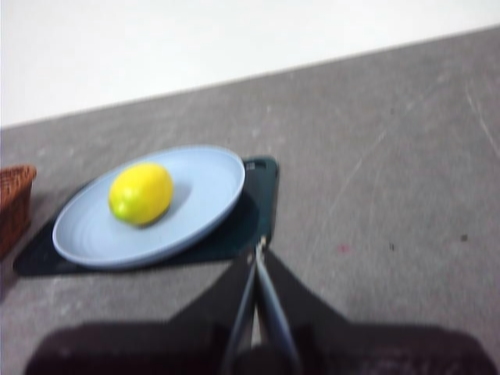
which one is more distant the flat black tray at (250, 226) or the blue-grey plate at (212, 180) Looks like the blue-grey plate.
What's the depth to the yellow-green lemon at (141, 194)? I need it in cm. Depth: 33.0 centimeters.
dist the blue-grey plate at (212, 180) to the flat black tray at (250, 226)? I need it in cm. That's roughly 9.5 centimeters.
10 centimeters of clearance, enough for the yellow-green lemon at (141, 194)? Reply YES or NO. YES
